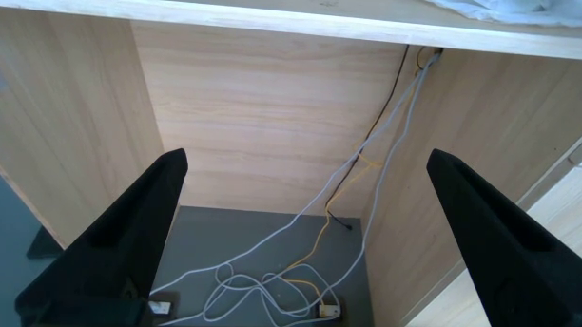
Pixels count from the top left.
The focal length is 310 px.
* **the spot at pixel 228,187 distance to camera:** 1.17 m
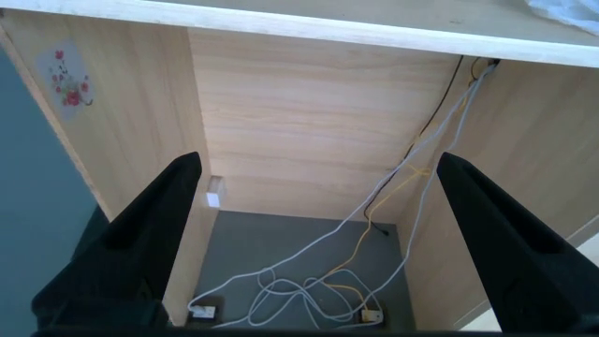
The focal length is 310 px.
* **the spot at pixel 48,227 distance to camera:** 0.97 m
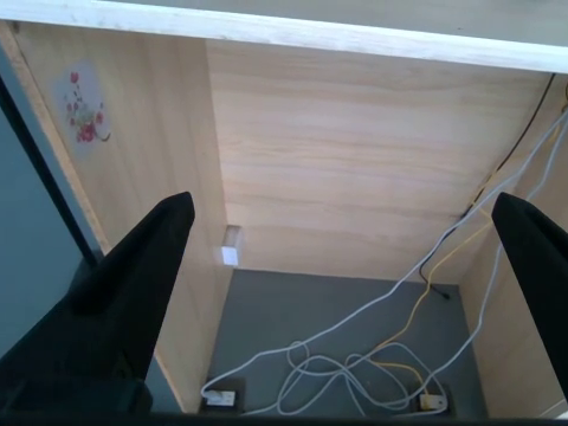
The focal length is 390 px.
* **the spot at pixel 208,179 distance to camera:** 0.86 m
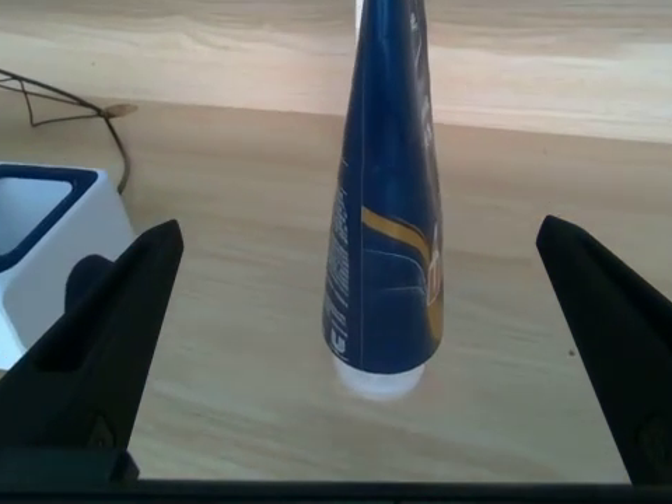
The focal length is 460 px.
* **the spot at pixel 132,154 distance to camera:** 0.47 m
